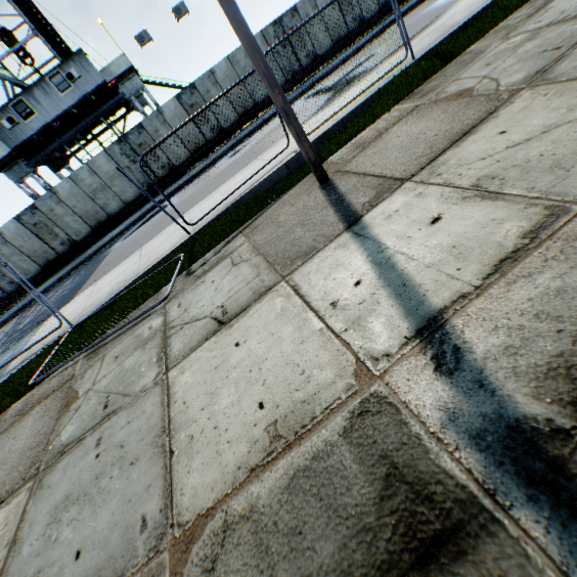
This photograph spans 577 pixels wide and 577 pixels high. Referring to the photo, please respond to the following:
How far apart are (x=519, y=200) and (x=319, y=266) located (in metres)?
2.04

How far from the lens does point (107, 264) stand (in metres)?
13.4

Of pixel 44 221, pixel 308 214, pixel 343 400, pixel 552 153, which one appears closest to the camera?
pixel 343 400

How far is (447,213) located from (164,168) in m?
19.8

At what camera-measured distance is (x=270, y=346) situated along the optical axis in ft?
11.0

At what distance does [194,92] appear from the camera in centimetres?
1885

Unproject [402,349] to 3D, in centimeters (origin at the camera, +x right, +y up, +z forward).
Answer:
(86, -46, 243)

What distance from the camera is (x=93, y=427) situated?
414 cm

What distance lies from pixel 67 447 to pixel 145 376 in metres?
1.25

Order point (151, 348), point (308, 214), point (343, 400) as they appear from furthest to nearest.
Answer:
point (308, 214), point (151, 348), point (343, 400)

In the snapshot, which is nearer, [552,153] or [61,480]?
[552,153]

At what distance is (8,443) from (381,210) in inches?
264

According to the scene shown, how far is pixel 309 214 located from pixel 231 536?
4254 millimetres

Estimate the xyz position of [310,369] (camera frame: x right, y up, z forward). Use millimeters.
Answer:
(191, -700, 2799)

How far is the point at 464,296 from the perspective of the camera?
8.10 feet

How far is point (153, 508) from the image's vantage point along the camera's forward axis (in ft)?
8.68

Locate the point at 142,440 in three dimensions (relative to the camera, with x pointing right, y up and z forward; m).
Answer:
(-1.51, -1.57, 3.38)

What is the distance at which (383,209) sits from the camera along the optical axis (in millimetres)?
4079

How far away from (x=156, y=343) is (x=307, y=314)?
272cm

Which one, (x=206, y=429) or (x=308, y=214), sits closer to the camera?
(x=206, y=429)

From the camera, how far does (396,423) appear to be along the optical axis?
2.06 meters

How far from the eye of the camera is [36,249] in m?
19.1

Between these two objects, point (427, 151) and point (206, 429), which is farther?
point (427, 151)
